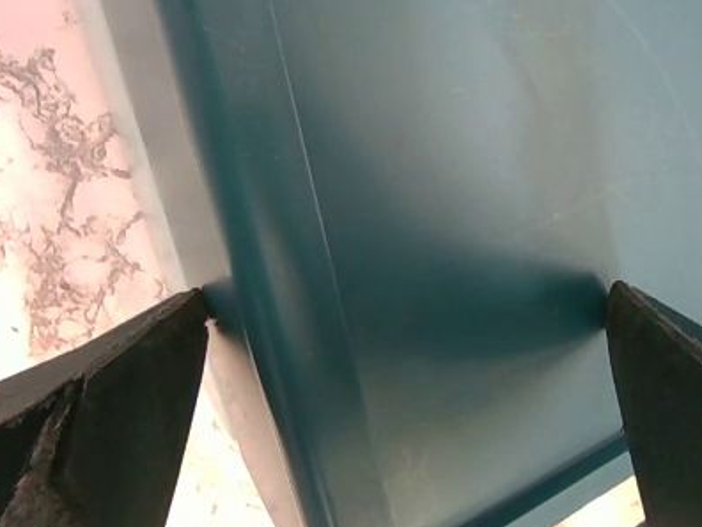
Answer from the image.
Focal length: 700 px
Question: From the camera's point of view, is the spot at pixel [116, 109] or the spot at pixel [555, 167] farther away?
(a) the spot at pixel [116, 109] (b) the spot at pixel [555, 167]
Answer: (a)

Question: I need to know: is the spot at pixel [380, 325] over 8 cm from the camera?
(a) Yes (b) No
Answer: (a)

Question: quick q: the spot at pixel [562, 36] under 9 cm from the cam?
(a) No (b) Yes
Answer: (a)

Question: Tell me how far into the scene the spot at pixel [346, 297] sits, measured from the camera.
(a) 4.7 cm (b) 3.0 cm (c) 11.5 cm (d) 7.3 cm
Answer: (c)

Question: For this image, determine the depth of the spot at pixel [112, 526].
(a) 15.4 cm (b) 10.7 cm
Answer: (b)

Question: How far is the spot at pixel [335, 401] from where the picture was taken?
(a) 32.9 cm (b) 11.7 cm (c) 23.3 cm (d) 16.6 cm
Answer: (b)

